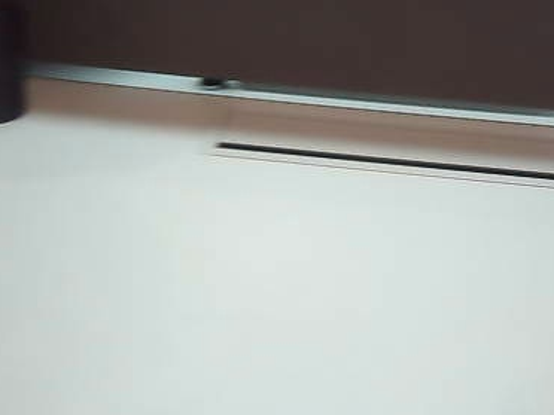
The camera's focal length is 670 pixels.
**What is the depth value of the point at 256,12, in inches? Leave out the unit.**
25.7

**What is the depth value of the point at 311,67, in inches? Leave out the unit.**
26.8

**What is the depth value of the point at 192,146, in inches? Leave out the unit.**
23.2

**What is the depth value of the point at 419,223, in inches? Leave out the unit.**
19.8

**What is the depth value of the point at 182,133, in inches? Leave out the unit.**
24.0

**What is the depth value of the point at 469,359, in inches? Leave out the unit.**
14.7

